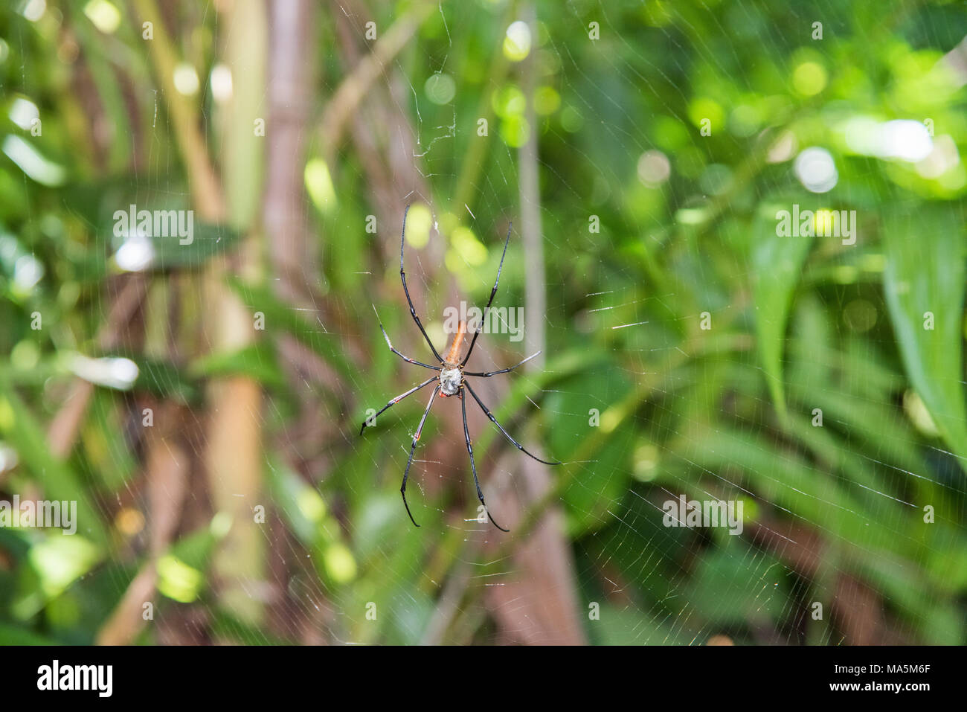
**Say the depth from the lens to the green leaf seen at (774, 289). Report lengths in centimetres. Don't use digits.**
fifty-eight centimetres

